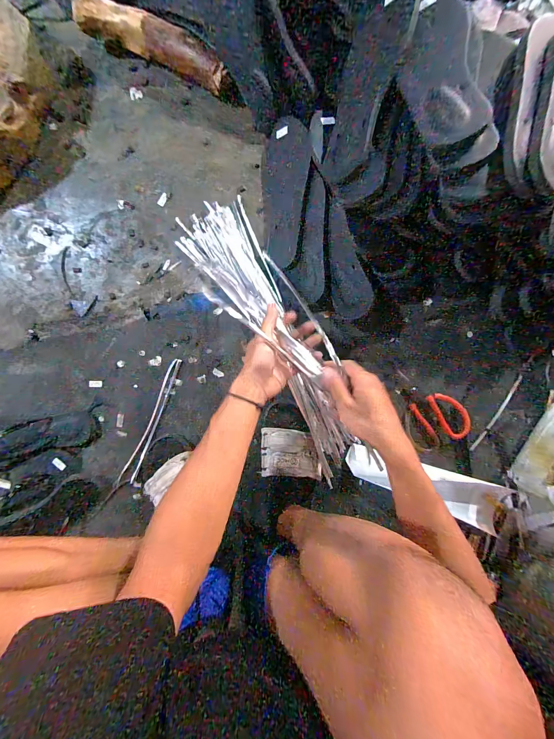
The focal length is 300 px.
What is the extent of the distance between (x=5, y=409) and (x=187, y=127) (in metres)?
0.62

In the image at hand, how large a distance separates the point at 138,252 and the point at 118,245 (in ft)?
0.13

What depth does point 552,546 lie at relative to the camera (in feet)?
1.65

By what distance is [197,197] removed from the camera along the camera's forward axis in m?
0.56

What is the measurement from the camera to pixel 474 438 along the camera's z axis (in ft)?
1.82

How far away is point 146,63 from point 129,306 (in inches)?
17.17

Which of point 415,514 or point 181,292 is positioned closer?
point 415,514

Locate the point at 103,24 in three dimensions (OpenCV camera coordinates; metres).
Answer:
(-0.299, -0.594, 0.514)

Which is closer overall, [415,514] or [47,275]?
[415,514]

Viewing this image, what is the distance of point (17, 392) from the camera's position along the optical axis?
554 mm

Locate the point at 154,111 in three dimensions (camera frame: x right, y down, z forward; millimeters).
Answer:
(-230, -486, 563)

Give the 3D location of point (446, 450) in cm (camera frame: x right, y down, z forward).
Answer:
(30.9, 14.8, 54.3)

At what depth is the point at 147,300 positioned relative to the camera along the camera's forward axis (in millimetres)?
579

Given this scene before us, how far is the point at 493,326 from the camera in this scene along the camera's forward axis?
21.06 inches

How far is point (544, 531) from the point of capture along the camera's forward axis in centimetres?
51.7

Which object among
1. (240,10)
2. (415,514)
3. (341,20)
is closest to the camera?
(415,514)

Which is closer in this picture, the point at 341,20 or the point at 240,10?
the point at 341,20

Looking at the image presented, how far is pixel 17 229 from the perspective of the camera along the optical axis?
562mm

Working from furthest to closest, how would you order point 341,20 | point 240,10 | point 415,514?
point 240,10 > point 341,20 > point 415,514

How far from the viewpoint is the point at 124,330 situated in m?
0.58

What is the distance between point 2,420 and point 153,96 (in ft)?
2.15

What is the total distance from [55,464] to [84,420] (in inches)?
3.39

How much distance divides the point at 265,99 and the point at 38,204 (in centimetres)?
46.1
